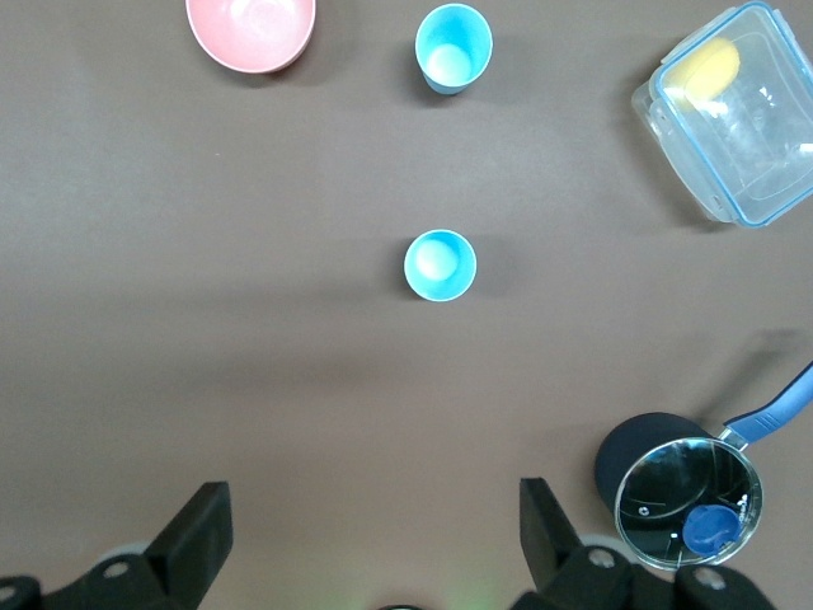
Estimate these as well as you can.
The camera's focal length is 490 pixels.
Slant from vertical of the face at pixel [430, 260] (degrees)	81
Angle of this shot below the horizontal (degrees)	80
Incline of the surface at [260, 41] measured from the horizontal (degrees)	10
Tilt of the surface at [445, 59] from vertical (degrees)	87
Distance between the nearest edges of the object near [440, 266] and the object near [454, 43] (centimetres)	14.3
